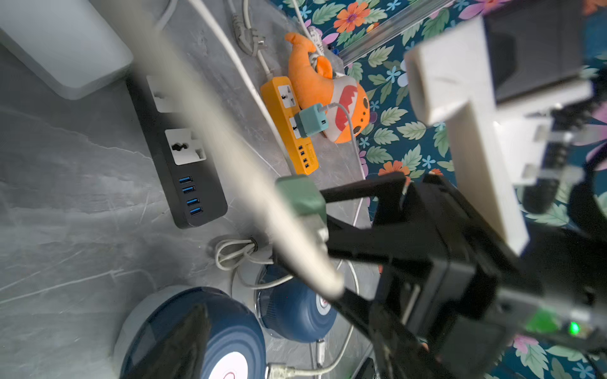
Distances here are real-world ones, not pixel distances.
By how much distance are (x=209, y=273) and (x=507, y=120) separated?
270 millimetres

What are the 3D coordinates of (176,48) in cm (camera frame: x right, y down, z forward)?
(-14.0, -16.1, 25.5)

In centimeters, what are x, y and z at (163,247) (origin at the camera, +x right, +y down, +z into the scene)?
(-13.2, 5.4, 21.6)

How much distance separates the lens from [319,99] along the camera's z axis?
0.394m

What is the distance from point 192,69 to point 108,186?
0.163 meters

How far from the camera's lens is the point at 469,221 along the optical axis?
0.092 m

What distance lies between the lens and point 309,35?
0.468 m

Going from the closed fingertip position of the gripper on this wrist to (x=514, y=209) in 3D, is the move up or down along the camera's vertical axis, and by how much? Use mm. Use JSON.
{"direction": "up", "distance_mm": 44}

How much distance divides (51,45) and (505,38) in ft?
0.905

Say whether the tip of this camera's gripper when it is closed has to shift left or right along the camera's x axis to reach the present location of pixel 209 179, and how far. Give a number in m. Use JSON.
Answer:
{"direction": "left", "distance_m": 0.092}

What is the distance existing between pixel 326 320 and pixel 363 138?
0.567 metres

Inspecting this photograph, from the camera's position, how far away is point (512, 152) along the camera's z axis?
0.087 m

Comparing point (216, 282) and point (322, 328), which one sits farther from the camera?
point (216, 282)

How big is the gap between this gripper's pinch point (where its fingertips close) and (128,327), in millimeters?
173

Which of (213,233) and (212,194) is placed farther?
(213,233)

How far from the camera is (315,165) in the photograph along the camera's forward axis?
1.259 feet

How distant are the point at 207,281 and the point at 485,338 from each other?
24.3 centimetres

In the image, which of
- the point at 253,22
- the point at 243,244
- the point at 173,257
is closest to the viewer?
the point at 173,257

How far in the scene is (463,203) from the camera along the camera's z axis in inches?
3.99

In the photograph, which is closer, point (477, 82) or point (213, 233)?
point (477, 82)

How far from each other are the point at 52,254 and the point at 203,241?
11.7 cm

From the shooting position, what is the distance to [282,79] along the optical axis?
34.4 centimetres

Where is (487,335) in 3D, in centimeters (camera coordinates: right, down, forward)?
(6.8, 4.7, 7.4)

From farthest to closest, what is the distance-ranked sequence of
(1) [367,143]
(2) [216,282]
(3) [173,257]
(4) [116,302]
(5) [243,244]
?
(1) [367,143] > (5) [243,244] > (2) [216,282] > (3) [173,257] > (4) [116,302]

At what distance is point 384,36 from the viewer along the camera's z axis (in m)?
0.574

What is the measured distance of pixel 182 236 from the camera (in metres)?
0.231

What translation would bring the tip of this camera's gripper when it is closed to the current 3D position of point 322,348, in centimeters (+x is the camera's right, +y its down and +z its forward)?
(5.2, 21.1, 27.9)
